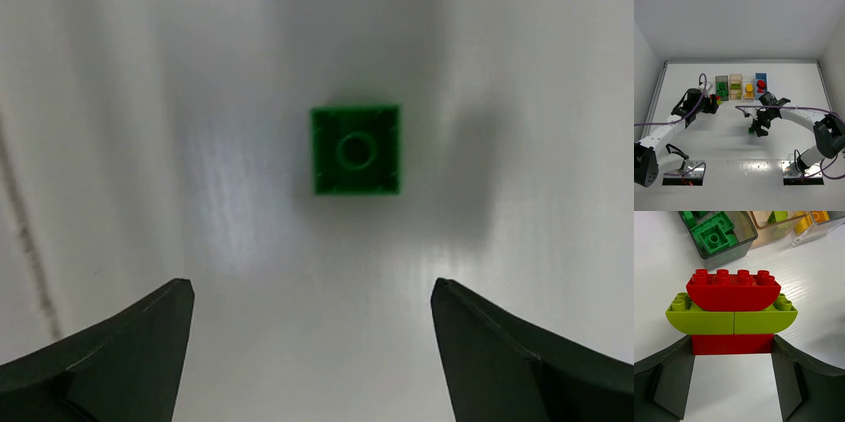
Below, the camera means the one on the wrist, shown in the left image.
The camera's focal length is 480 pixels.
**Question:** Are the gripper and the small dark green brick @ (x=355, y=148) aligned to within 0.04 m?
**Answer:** yes

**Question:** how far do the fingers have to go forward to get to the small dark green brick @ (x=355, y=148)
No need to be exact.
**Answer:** 0.05 m.

